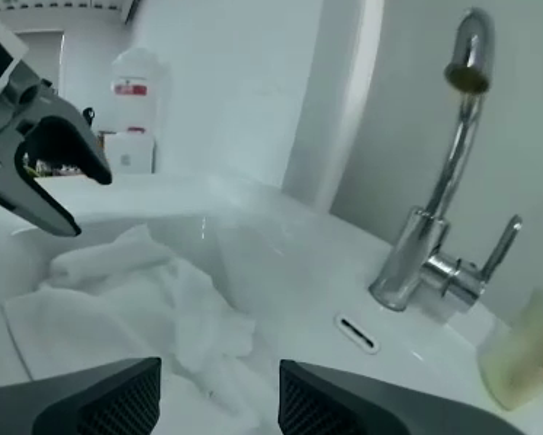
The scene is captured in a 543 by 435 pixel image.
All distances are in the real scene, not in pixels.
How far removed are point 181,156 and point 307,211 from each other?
0.697 m

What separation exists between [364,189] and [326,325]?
0.337m

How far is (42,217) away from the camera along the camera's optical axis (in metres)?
0.113

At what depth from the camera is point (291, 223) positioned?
1.110 ft

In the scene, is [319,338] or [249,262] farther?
[249,262]

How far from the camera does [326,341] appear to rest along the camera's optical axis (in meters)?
0.198

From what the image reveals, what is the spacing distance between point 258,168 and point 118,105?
3.932ft

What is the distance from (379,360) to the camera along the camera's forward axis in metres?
0.170

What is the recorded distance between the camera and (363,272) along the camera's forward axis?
0.829ft

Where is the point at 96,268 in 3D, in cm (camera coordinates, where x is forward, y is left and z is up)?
(20.4, 20.7, -5.6)

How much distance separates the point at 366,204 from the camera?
46.5 centimetres

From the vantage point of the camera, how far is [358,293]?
0.747 feet

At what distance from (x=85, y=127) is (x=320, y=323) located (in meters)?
0.310

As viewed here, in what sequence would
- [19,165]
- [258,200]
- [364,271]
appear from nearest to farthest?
[19,165] < [364,271] < [258,200]

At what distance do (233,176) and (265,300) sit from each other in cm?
36.1

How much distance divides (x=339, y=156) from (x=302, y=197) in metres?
0.126

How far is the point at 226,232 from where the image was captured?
1.121 ft

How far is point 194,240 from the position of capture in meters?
0.344

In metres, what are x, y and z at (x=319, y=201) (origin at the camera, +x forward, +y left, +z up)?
(0.524, -0.111, 0.038)

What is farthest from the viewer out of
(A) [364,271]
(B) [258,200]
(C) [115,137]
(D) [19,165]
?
(C) [115,137]

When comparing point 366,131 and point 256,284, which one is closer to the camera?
point 256,284

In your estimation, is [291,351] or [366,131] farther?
[366,131]

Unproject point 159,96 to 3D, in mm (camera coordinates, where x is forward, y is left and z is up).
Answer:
(1124, 610, 737)
